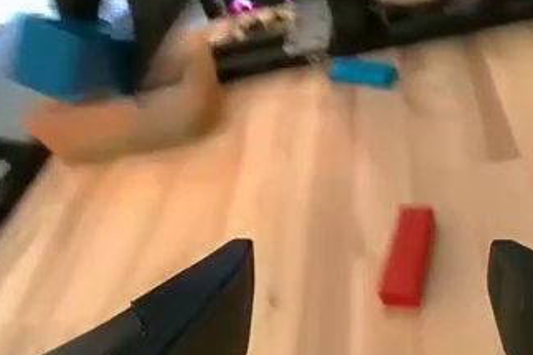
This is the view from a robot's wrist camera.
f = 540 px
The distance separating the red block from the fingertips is 26.4 cm.
